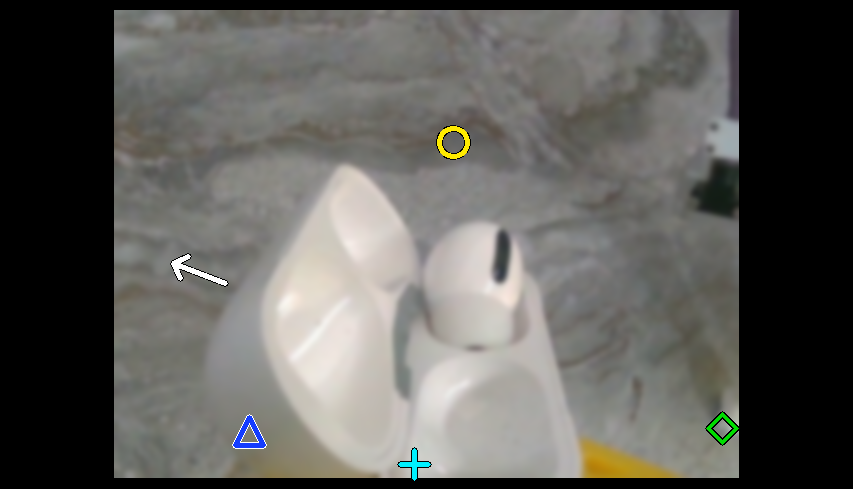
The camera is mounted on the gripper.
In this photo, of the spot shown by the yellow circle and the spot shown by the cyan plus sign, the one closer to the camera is the spot shown by the cyan plus sign.
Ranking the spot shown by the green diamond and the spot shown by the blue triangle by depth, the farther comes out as the spot shown by the green diamond.
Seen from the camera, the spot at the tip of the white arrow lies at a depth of 26.4 centimeters.
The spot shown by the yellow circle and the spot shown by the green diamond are 20.3 centimeters apart.
